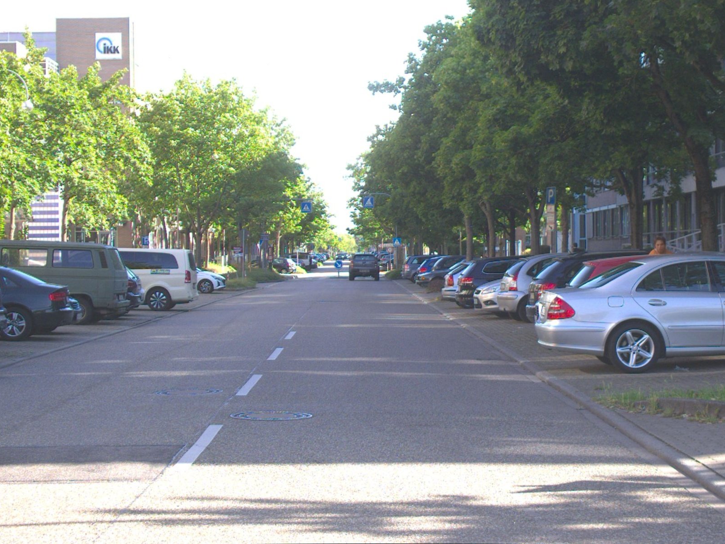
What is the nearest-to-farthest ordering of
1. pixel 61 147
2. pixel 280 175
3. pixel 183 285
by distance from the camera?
pixel 183 285 → pixel 61 147 → pixel 280 175

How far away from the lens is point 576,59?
89.2 feet

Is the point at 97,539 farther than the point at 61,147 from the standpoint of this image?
No

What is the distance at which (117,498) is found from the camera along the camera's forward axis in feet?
32.1

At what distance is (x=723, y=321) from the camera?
19.2 m

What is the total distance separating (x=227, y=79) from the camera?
7737 cm

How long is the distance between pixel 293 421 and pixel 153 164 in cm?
5585

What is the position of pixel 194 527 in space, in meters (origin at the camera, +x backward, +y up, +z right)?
(-8.69, -1.42, -0.94)

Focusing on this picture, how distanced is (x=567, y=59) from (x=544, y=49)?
566mm

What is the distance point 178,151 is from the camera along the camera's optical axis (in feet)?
246

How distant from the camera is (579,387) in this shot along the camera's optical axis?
710 inches

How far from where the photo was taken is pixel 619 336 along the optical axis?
63.2 feet

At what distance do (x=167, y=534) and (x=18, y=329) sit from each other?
21330 mm

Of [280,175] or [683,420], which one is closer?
[683,420]

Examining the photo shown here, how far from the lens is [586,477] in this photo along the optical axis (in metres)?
11.0

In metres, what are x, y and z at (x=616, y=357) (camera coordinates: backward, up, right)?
(-20.80, -1.14, 3.41)

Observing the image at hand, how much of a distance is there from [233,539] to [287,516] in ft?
2.91

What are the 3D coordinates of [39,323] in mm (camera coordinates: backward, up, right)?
(-29188, -968, -6057)

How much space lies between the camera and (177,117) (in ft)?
253

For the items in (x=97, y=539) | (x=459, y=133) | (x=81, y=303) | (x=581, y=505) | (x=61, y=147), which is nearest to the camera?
(x=97, y=539)

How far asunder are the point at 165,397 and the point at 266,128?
57.6 meters

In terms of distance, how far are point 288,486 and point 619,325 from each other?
971 cm

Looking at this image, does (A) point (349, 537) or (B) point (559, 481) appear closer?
(A) point (349, 537)
